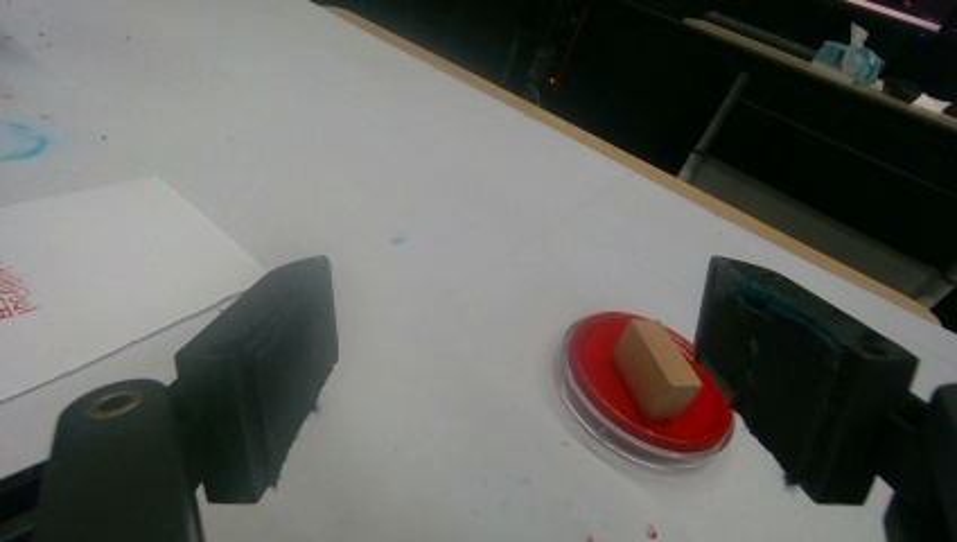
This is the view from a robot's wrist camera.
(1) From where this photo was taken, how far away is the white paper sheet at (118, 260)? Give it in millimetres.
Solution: The white paper sheet at (118, 260) lies at roughly 204mm from the camera.
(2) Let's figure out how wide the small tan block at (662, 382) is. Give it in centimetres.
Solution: The real width of the small tan block at (662, 382) is roughly 2.7cm.
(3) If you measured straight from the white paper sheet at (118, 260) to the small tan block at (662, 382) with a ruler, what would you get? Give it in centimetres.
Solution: Measured point to point, the white paper sheet at (118, 260) and the small tan block at (662, 382) are 22.7cm apart.
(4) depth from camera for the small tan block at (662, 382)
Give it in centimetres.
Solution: The camera is separated from the small tan block at (662, 382) by 18.8cm.
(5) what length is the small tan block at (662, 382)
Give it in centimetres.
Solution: The physical length of the small tan block at (662, 382) comes to roughly 3.8cm.
